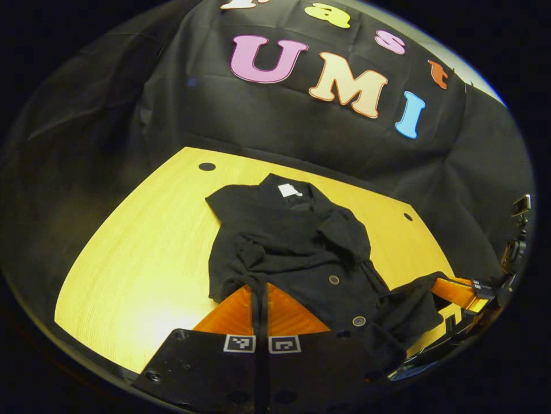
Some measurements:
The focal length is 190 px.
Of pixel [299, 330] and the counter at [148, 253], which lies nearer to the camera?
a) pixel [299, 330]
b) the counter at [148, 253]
a)
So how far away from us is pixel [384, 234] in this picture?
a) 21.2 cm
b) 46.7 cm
b)
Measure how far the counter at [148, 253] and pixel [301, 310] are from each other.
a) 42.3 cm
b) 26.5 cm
b)
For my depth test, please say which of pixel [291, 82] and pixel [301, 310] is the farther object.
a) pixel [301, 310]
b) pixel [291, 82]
b)
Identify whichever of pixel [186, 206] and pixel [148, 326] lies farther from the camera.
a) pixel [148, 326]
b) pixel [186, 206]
b)
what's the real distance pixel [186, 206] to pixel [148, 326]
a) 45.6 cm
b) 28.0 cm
b)
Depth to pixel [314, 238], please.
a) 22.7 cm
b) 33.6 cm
b)
